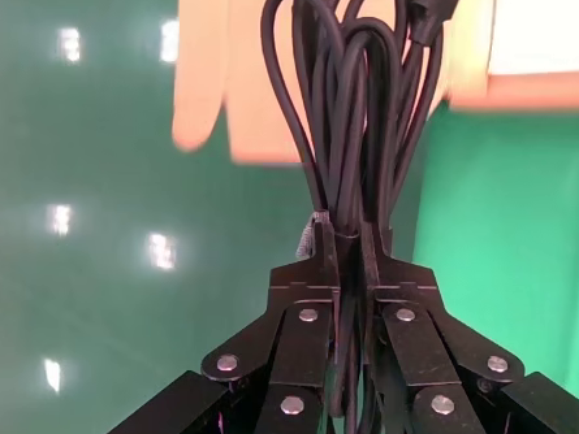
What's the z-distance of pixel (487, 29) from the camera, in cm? 33.6 cm
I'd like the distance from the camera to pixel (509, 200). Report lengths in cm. 34.0 cm
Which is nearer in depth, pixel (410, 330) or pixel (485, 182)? pixel (410, 330)
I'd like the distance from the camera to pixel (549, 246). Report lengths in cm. 32.7 cm
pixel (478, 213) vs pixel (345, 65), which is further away pixel (478, 213)
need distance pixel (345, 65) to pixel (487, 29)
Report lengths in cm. 22.9 cm
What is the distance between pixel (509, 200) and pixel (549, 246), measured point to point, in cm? 3.6 cm
